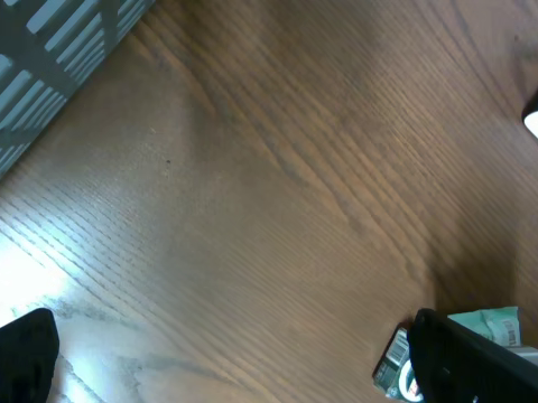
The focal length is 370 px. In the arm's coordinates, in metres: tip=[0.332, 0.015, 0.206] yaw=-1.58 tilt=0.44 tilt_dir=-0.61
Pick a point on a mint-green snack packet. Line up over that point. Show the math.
Mint-green snack packet: at (492, 324)
Where the gripper would land: (163, 218)
Gap right in the picture ~ 0.333 m
Gap up in the picture ~ -0.116 m
Picture right, in the arm's axes = (cos(yaw), sin(yaw)) = (cos(-1.58), sin(-1.58)) = (-0.009, -1.000)
Picture up, in the arm's axes = (-sin(yaw), cos(yaw)) = (1.000, -0.009)
Move = gap right * picture right + gap up * picture up = 0.333 * (-0.009, -1.000) + (-0.116) * (1.000, -0.009) = (-0.119, -0.332) m
Target = tip + move = (0.332, 0.015) + (-0.119, -0.332) = (0.213, -0.317) m
Distance to move = sqrt((-0.119)**2 + (-0.332)**2) = 0.353 m
Lined up already (within 0.02 m)? 0.353 >= 0.02, so no
